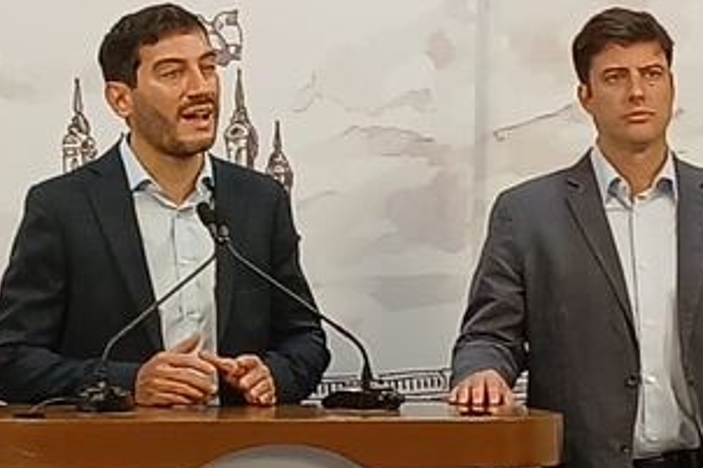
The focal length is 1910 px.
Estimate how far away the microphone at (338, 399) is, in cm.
271.3
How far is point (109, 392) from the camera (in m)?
2.574
